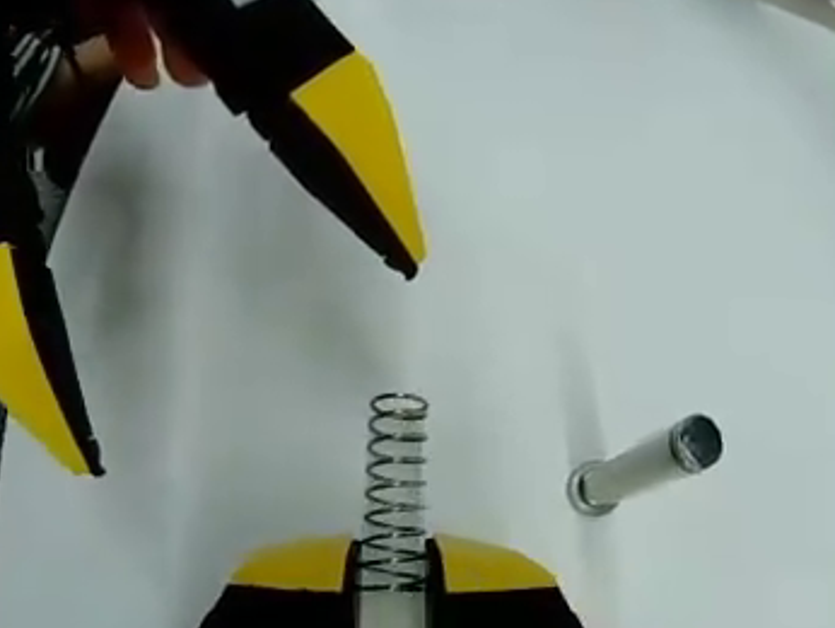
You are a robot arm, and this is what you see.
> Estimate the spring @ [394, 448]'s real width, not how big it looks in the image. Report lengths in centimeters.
Close to 1.6 cm.
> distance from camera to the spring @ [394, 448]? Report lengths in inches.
The camera is 5.7 in from the spring @ [394, 448].
